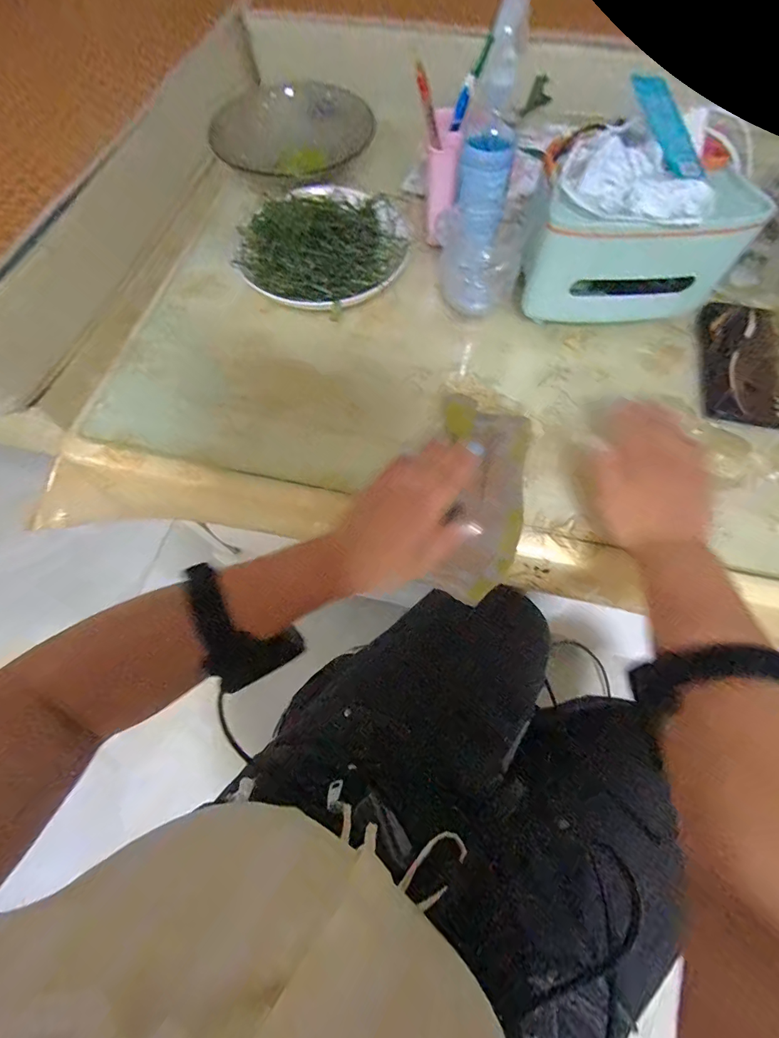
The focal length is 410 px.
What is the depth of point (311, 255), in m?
0.461
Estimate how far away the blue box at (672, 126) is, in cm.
36.7
